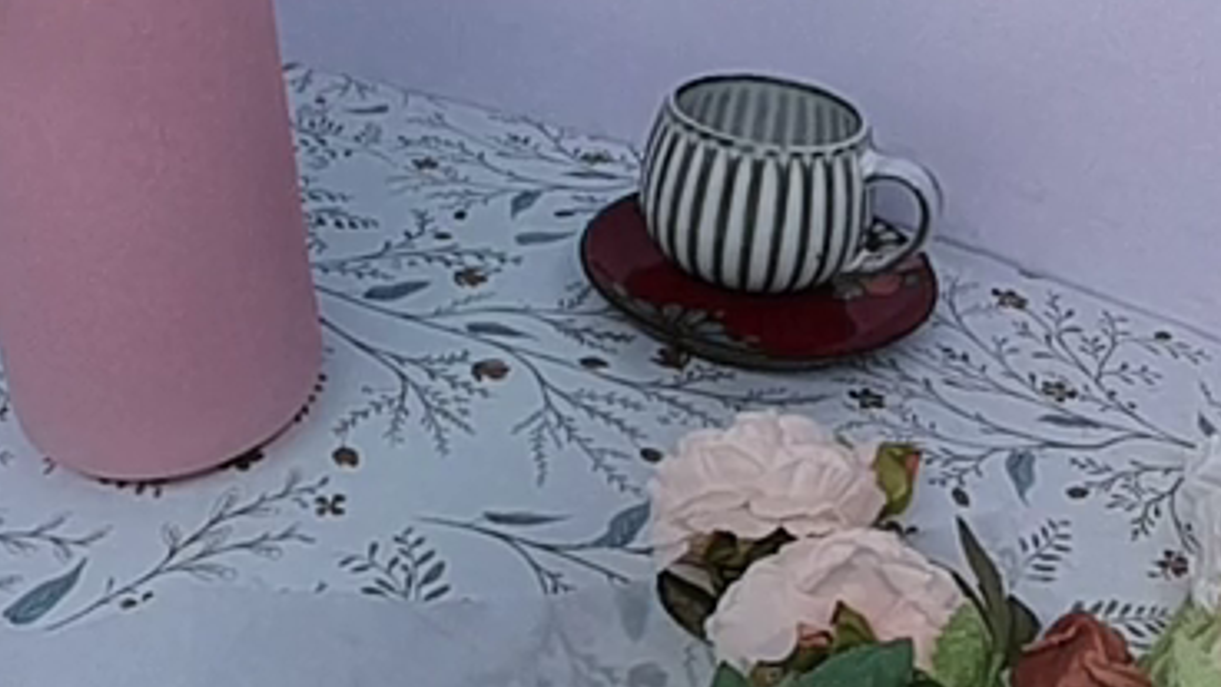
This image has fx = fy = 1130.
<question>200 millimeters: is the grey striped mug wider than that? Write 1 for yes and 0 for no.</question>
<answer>0</answer>
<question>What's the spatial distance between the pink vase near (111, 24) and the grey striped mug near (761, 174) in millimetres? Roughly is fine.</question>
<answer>approximately 252 millimeters</answer>
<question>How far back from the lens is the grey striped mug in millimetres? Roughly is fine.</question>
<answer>approximately 432 millimeters</answer>
